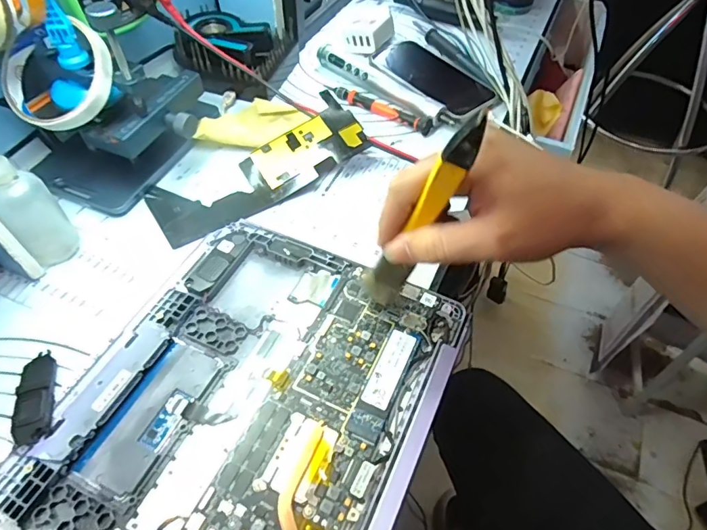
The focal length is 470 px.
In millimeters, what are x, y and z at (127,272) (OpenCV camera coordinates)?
(-176, 6, 375)

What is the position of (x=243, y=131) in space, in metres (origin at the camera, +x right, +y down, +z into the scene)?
(-0.108, -0.132, 0.469)

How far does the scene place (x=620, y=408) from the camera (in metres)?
1.041

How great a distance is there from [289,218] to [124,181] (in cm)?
15.1

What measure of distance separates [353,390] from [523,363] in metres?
0.894

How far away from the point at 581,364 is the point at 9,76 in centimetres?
115.8

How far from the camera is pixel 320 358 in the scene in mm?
326

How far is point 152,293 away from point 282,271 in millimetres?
99

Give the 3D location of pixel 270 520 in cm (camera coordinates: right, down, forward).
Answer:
(-4.6, 14.5, 26.8)

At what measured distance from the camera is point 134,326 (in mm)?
346

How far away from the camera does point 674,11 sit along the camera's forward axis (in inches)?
45.93

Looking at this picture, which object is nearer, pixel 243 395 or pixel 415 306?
pixel 243 395

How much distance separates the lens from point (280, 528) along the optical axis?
26.5 centimetres

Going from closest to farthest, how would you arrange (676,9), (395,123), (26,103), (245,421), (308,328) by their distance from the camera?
(245,421), (308,328), (26,103), (395,123), (676,9)

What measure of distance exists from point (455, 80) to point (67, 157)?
42.4 centimetres

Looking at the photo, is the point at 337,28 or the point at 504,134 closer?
the point at 504,134

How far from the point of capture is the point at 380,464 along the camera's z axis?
0.948ft

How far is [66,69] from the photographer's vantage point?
36.3 cm

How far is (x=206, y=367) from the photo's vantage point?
0.325 meters

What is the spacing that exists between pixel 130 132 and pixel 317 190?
157mm

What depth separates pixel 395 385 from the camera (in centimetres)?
31.3

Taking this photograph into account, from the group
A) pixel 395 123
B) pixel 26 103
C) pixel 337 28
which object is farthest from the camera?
pixel 337 28

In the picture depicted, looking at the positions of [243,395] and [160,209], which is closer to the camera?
[243,395]
